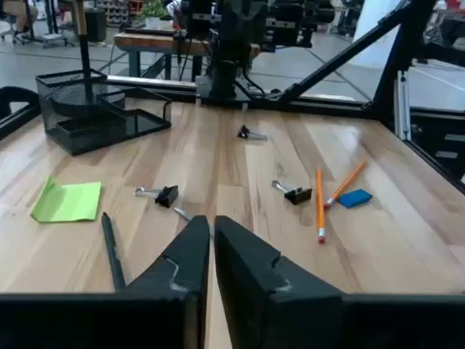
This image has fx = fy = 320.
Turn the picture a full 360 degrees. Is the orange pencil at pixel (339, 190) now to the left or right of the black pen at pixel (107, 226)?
right
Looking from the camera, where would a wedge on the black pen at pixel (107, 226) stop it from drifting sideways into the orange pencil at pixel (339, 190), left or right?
right
